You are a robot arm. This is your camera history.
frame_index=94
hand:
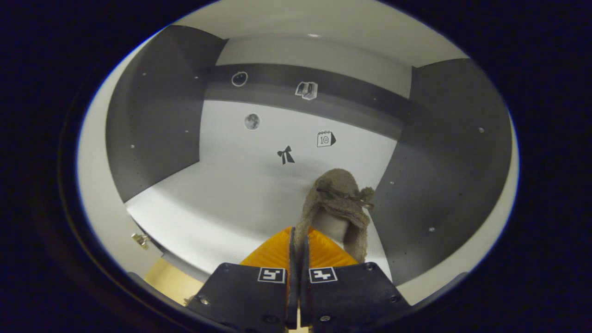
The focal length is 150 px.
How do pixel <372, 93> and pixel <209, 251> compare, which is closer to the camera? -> It looks like pixel <209, 251> is nearer.
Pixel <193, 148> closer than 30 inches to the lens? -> yes
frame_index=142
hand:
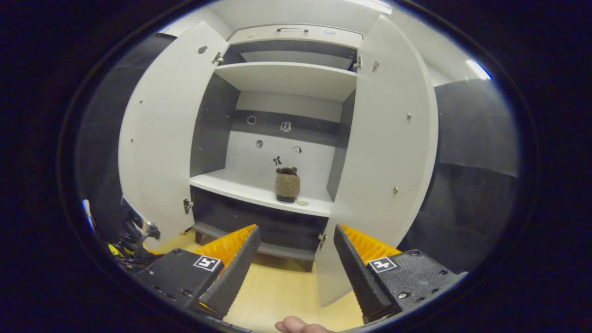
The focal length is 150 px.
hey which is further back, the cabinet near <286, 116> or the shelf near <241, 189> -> the cabinet
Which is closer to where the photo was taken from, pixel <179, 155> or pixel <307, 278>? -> I'd say pixel <179, 155>.
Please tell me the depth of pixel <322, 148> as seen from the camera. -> About 25.9 inches from the camera.
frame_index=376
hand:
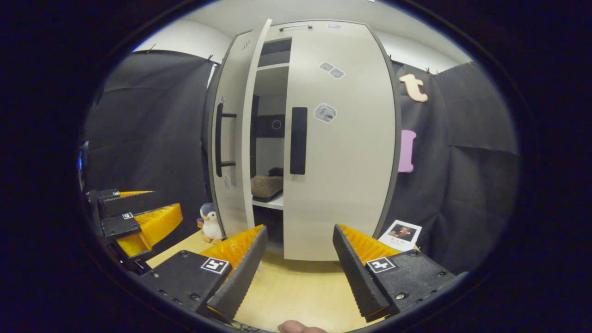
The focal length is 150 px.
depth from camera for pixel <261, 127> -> It's 30.1 inches away.
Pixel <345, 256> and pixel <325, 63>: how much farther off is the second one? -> 7.2 inches, approximately.
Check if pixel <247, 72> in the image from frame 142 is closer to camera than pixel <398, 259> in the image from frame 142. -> no
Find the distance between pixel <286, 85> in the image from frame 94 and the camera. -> Its depth is about 11.1 inches.
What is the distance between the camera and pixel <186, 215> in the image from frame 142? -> It's roughly 15.6 inches from the lens.
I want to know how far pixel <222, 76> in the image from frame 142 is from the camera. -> Estimated at 16.7 inches.
